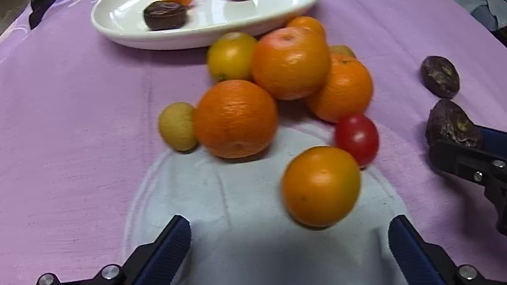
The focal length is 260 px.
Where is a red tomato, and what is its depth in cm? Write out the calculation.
Position in the image: (356, 134)
Edge pixels: (339, 120), (376, 153)
Apparent size = √((376 - 339)² + (153 - 120)²) = 50 px
Physical size ≈ 2.8 cm
Depth = focal length · physical size / apparent size = 260 · 2.8 / 50 = 14.6 cm
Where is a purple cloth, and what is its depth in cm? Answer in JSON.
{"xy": [90, 146], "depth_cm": 13.8}
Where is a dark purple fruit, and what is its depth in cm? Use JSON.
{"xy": [438, 72], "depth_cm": 19.3}
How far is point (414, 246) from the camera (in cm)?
8.6
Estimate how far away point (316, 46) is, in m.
0.124
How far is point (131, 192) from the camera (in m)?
0.126
